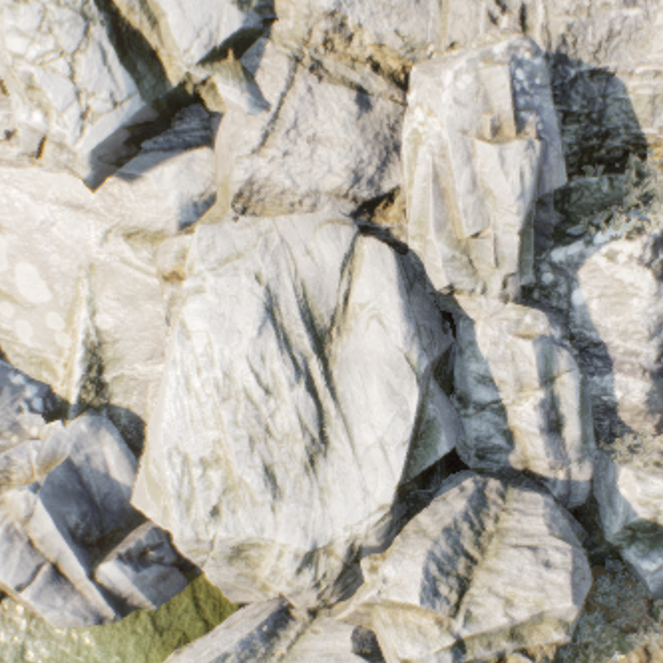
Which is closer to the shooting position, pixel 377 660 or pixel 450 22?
pixel 377 660

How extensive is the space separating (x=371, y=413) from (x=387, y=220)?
11.6 feet

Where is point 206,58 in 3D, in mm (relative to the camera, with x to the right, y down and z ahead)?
(-2032, -4547, 11442)

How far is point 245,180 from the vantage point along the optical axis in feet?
38.0

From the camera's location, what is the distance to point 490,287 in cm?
1086

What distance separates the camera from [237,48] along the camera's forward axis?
11.6m

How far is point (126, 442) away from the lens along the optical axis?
1245 cm

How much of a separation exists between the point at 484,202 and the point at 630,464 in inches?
213

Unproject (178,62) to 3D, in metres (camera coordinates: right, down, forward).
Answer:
(-2.51, -4.50, 11.55)

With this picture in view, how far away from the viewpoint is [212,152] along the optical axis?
39.8 feet

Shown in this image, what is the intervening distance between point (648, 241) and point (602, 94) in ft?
9.00

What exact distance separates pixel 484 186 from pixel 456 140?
2.72ft

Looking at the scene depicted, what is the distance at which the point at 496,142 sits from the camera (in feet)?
32.6

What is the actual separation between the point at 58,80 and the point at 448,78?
21.2 ft

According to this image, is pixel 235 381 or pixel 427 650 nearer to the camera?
pixel 427 650

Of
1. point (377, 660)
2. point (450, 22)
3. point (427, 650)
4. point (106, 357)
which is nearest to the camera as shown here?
point (427, 650)

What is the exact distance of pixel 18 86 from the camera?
12.0 m

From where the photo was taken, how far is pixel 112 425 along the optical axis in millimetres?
12054

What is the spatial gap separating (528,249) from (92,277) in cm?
789

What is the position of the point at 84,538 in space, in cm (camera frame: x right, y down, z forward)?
(-443, 382, 1189)

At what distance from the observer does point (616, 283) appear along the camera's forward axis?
35.8 feet

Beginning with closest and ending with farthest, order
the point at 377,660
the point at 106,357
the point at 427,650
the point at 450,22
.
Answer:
the point at 427,650, the point at 377,660, the point at 450,22, the point at 106,357

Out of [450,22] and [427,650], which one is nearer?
[427,650]
